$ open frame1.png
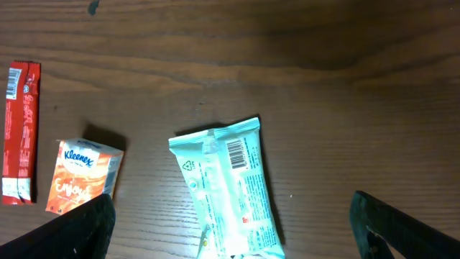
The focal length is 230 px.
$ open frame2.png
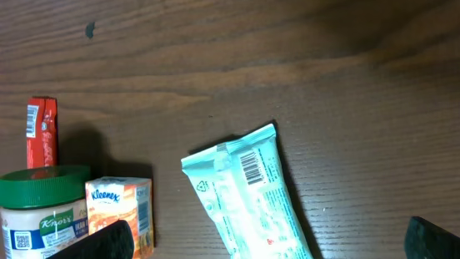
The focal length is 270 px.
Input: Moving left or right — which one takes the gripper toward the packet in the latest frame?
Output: left
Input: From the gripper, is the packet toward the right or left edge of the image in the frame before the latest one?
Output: left
